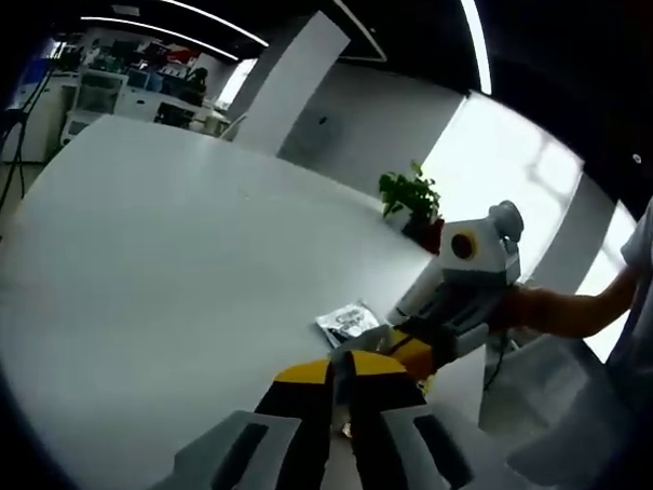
Q1. How far is the point at (209, 389) from me, looking through this camera?
A1. The camera is 121 millimetres from the point at (209, 389).

Q2. Is the point at (258, 384) more in the foreground than the point at (237, 310)?
A2. yes

Q3. Estimate the distance that separates the point at (385, 130) and the point at (258, 384).
A3. They're about 3102 millimetres apart.

Q4. Between the point at (237, 310) and the point at (246, 80), how far is it?
A4. Somewhere around 3207 millimetres.

Q5. What's the distance from my viewpoint to the point at (371, 258)?
A5. Roughly 533 millimetres.

Q6. Can you estimate how far the point at (427, 376) is from the point at (371, 258)?
A6. I'd say 407 millimetres.

